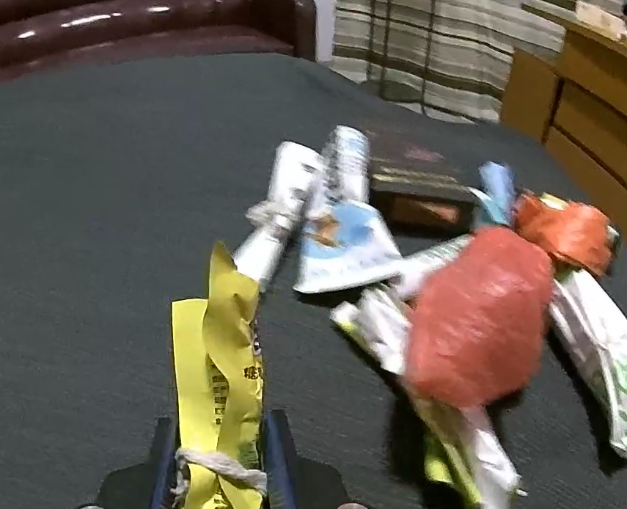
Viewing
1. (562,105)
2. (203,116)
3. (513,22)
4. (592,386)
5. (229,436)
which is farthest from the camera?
(513,22)

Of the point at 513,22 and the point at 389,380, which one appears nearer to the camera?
the point at 389,380

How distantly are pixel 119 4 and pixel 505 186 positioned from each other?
2.04m

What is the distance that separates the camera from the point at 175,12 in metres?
1.74

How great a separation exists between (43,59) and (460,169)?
75.30 inches

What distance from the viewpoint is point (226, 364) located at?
10.3 cm

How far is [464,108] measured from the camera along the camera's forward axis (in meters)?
2.05

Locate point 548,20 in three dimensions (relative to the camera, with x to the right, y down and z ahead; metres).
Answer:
(0.839, -0.815, 1.244)

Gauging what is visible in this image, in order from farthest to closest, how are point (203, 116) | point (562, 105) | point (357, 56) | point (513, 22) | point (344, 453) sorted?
point (357, 56), point (513, 22), point (562, 105), point (203, 116), point (344, 453)

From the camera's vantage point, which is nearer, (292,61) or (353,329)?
(353,329)

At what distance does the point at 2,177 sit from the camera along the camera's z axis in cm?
24.9

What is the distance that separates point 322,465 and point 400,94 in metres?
2.02

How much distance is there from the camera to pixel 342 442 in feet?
0.44

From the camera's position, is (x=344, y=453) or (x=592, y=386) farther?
(x=592, y=386)

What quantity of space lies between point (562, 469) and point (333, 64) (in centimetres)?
234.7

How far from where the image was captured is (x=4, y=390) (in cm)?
12.8

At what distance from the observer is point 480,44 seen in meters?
1.84

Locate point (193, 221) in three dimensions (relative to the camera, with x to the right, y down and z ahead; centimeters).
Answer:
(-5.9, -1.7, 21.8)

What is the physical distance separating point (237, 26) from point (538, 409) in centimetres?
207.9

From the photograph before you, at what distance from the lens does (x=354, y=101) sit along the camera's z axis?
41.3 centimetres

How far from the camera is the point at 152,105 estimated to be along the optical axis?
0.38 meters

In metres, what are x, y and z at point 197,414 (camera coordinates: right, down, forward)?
(-0.027, 0.038, 0.100)

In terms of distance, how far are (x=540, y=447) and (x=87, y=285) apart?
19.0 cm
